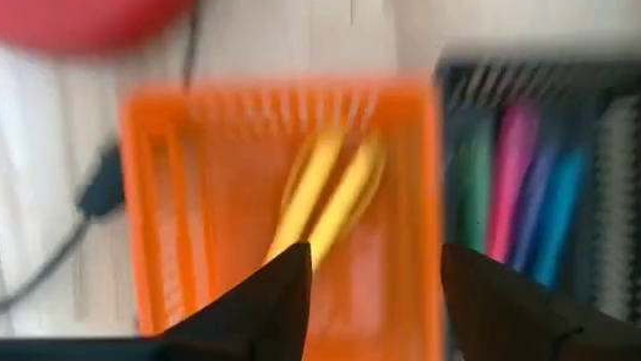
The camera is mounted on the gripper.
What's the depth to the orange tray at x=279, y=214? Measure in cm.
19.7 cm
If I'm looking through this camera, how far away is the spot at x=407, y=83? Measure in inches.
5.6 in
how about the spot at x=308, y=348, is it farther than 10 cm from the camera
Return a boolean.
true
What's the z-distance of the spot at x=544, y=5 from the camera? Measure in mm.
196 mm
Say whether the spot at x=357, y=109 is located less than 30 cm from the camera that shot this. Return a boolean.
true
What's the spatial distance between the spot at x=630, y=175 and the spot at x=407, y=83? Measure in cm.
12.7 cm
